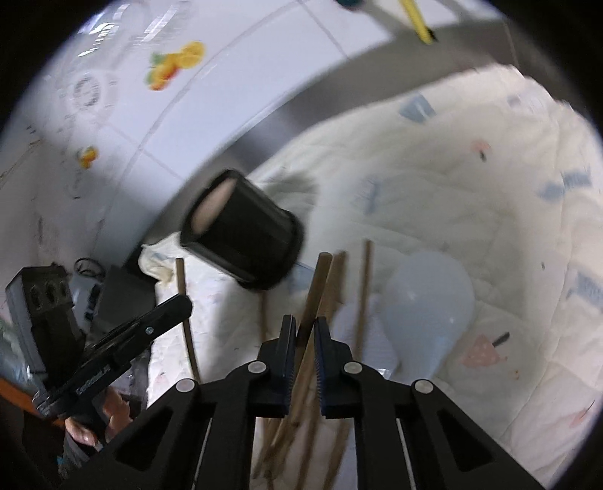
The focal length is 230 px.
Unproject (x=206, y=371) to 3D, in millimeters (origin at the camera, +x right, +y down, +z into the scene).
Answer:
(-130, 151, 268)

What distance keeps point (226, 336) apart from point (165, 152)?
30.5 cm

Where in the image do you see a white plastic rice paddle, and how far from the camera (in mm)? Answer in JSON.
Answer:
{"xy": [430, 302], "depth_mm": 153}

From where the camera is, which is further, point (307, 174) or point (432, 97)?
point (307, 174)

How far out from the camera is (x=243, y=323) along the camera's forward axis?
0.878 feet

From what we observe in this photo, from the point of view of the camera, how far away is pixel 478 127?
17.3cm

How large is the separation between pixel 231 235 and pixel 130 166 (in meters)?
0.300

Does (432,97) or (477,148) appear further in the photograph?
(432,97)

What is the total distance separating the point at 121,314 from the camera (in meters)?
0.372

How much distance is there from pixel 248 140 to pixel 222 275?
0.671ft

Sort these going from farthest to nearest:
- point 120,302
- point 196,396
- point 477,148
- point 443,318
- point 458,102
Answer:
point 120,302 > point 458,102 > point 477,148 > point 443,318 > point 196,396

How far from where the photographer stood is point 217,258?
221mm

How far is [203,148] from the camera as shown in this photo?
0.313m

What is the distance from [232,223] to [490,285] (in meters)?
0.221

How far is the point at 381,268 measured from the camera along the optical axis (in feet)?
0.635

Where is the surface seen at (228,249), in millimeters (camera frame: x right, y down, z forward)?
(-71, -11, 215)

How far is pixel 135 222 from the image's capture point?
0.413m

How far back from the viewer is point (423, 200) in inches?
7.64
